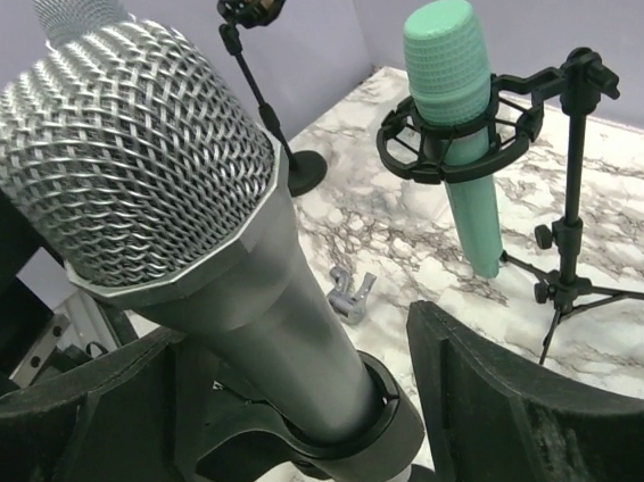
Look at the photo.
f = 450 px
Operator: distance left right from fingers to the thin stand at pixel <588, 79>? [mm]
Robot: right: 159
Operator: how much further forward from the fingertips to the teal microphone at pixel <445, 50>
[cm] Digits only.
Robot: 14.0
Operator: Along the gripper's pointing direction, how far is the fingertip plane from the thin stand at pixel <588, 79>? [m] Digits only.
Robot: 0.165
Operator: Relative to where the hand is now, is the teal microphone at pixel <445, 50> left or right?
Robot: right
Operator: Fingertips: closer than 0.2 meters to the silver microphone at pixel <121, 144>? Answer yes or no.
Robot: Yes.
